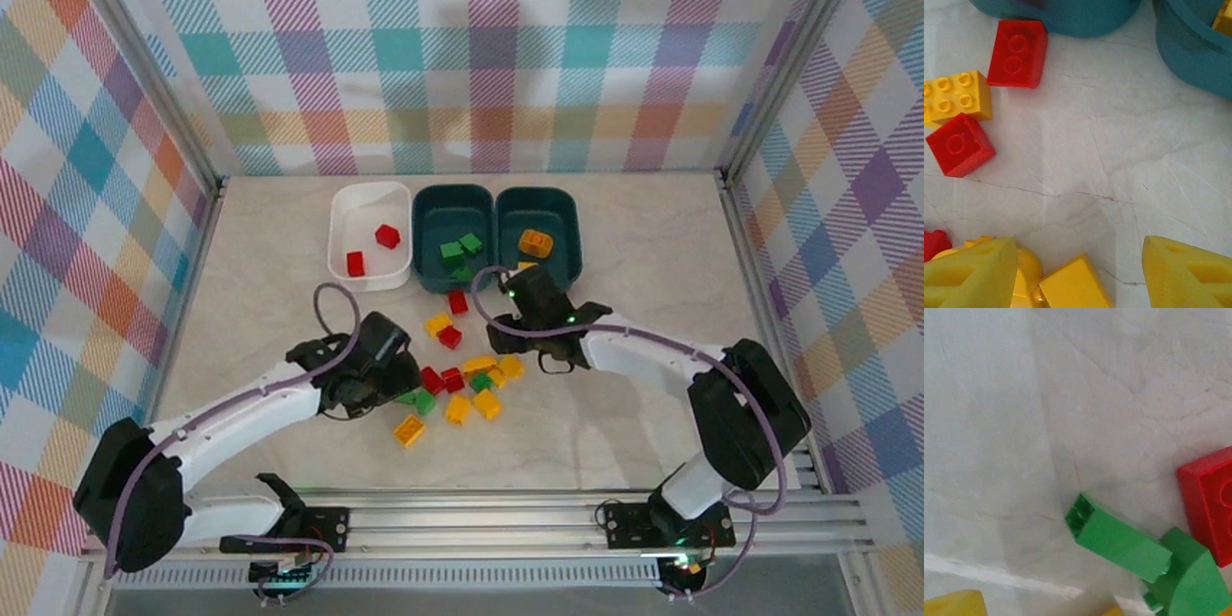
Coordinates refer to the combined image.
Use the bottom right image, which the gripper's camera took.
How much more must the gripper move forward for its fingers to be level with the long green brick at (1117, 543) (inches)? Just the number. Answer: 1.4
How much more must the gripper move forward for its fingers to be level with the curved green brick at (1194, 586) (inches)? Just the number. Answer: 1.6
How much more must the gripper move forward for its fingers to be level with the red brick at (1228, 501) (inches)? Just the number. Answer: 2.6
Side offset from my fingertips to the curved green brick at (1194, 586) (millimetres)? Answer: 32 to the right
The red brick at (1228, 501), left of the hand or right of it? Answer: right
